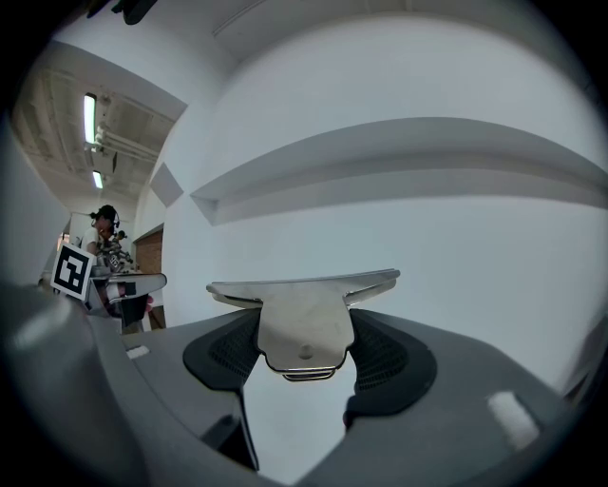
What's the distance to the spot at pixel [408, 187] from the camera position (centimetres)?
35.0 cm.
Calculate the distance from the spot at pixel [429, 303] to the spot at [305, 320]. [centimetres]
43.2 cm.
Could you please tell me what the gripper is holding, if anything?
The gripper is holding a shiny, silver metallic object with a wide, flat top edge.
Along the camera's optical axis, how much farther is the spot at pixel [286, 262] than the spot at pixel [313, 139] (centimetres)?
18.3 cm.
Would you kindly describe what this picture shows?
A fisheye view shows a gripper with dark finger pads holding a shiny metallic object in front of a plain white wall, with a person and ceiling lights visible in a room to the left.
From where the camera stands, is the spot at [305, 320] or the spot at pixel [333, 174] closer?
The spot at [305, 320].
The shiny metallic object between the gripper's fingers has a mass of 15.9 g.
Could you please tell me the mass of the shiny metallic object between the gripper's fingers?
15.9 g
